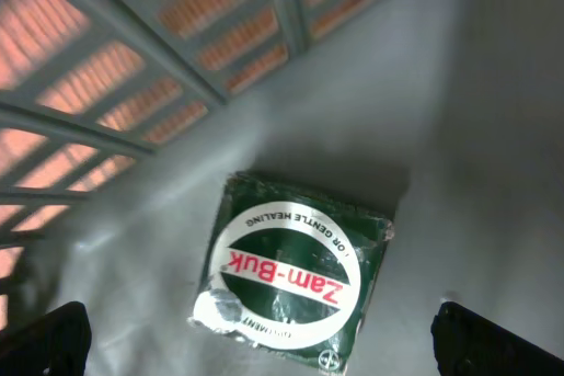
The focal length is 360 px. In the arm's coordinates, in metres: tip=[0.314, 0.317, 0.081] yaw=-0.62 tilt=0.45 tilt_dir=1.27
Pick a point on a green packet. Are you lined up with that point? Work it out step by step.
Green packet: at (297, 246)
Going straight down, the gripper lands at: (270, 282)
Gap right in the image: about 0.010 m
Gap up in the image: about 0.014 m
Image right, in the arm's axes = (cos(yaw), sin(yaw)) = (cos(-0.62), sin(-0.62)) = (0.814, -0.581)
Image up, in the arm's axes = (-sin(yaw), cos(yaw)) = (0.581, 0.814)
Move = gap right * image right + gap up * image up = 0.010 * (0.814, -0.581) + 0.014 * (0.581, 0.814) = (0.016, 0.006) m
New position = tip + move = (0.314, 0.317) + (0.016, 0.006) = (0.330, 0.323) m
Distance to move = sqrt(0.016^2 + 0.006^2) = 0.017 m
Lined up (within 0.02 m)? 0.017 < 0.02, so yes
